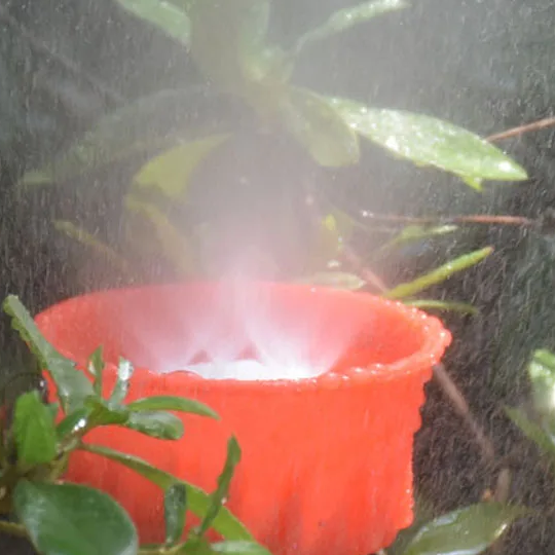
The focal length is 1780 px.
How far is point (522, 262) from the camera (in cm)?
37.8
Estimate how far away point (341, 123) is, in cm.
28.1
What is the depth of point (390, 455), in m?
0.257
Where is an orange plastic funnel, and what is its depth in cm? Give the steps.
Pixel: (273, 403)
Edge pixels: (36, 320), (412, 461)
Size in the image = sqrt((412 - 36)**2 + (461 - 320)**2) = 402 px
Actual size ~ 5.8 cm
Depth = focal length * actual size / size in the image = 1780 * 5.8 / 402 = 25.7 cm
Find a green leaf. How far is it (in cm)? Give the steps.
Pixel: (429, 141)
Edge pixels: (326, 98), (525, 178)
Size in the image = sqrt((525 - 326)**2 + (178 - 98)**2) = 214 px
Actual size ~ 3.5 cm
Depth = focal length * actual size / size in the image = 1780 * 3.5 / 214 = 29.1 cm
